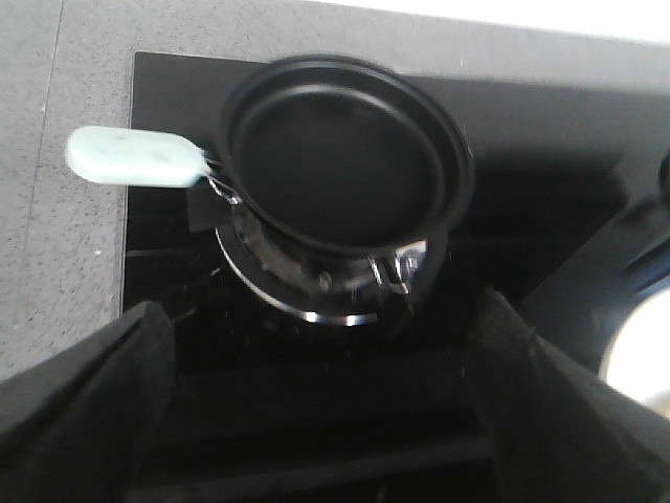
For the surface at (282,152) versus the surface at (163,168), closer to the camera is the surface at (163,168).
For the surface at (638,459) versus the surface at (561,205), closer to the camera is the surface at (638,459).
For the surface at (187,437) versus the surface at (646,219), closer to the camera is the surface at (187,437).
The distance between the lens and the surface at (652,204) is 18.9 inches.
